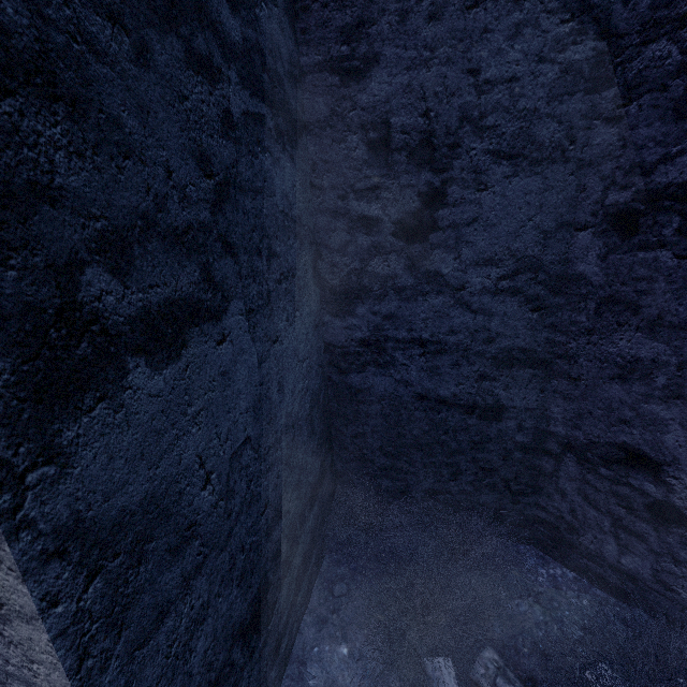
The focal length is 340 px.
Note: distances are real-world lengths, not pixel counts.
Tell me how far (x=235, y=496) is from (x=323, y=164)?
2.38m

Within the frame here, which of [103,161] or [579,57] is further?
[579,57]

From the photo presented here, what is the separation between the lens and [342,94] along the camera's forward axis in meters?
2.49

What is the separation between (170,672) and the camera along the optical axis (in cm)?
128

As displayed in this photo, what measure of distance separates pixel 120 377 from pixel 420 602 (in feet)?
9.01

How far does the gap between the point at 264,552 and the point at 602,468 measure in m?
2.48

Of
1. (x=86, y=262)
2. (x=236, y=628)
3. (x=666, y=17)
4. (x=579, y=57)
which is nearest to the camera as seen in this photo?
(x=86, y=262)

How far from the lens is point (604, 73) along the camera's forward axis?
2.10 m

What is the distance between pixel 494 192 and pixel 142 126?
2.20 metres

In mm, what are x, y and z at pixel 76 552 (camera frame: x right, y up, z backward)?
(-728, -570, -938)

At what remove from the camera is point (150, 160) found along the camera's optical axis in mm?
1174

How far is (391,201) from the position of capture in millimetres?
2625

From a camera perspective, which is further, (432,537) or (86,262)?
(432,537)

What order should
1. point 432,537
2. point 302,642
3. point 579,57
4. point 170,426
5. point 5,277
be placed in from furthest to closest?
point 432,537
point 302,642
point 579,57
point 170,426
point 5,277

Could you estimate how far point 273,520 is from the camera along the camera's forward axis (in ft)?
6.97

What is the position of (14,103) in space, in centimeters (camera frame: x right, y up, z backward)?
(-76, 55, -79)

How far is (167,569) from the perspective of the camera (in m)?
1.27

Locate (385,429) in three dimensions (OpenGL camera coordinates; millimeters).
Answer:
(400, -815, -3238)

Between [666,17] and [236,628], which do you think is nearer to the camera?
[236,628]

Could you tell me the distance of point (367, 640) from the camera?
7.63 feet

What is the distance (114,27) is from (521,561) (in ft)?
13.1

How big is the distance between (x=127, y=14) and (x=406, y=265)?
2081mm

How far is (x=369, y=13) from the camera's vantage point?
231 centimetres
